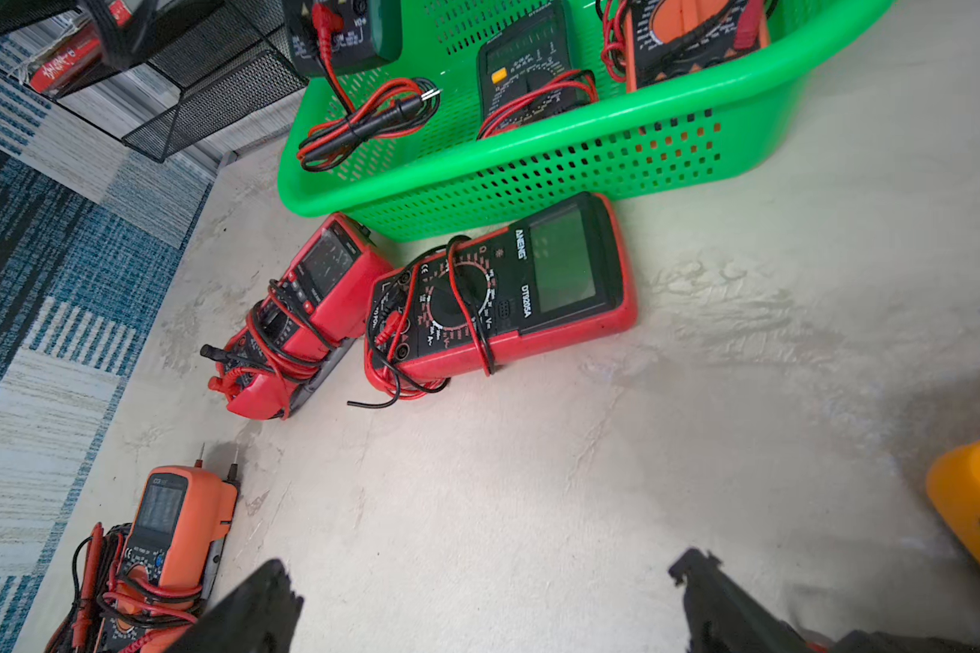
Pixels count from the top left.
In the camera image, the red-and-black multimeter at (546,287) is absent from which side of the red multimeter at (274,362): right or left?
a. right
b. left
b. left

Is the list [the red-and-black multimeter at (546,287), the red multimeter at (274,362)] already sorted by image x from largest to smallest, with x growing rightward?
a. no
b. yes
b. yes

